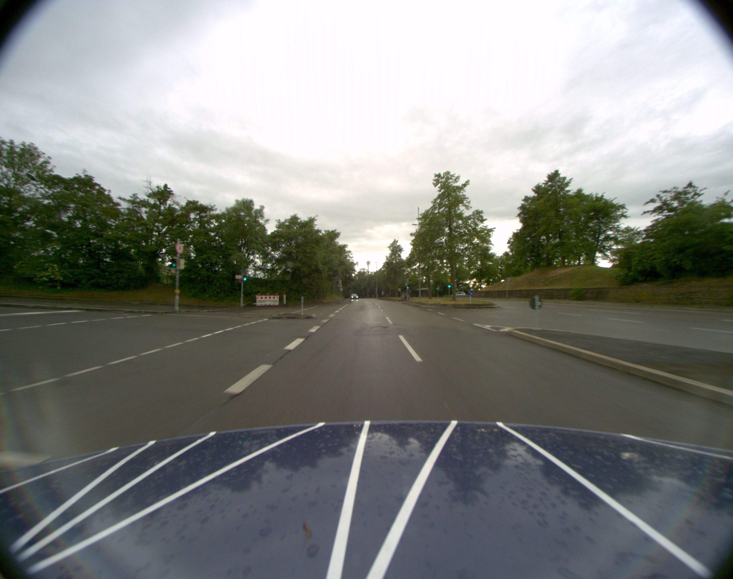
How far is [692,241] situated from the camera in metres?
16.9

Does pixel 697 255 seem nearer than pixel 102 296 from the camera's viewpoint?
Yes

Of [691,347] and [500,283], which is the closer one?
[691,347]

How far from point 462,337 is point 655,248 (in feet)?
75.5

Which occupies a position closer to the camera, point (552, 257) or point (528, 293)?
point (528, 293)

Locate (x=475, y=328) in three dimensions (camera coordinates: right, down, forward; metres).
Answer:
(3.99, 1.36, 9.54)

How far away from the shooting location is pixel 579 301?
69.8 feet

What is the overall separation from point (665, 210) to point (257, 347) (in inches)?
1211

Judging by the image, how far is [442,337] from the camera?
822 cm

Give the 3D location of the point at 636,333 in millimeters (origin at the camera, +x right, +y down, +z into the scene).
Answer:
(8438, 1288, 8076)

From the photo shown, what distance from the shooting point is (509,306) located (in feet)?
65.1

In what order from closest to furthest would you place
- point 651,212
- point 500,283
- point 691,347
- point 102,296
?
point 691,347 → point 651,212 → point 102,296 → point 500,283

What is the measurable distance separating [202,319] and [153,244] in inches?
590

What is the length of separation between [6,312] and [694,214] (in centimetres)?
3776

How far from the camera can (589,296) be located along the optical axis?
24262 mm

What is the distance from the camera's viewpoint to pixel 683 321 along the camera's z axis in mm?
10250

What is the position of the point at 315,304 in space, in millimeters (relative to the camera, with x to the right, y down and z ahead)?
(-6078, 1359, 29742)

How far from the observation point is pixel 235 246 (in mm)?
25519

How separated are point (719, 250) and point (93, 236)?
45.5 m

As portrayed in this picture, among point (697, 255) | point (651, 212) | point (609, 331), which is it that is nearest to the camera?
point (609, 331)

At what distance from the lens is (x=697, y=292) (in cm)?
1649

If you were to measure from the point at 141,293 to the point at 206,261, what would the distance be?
6118 millimetres

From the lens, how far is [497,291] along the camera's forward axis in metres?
40.0
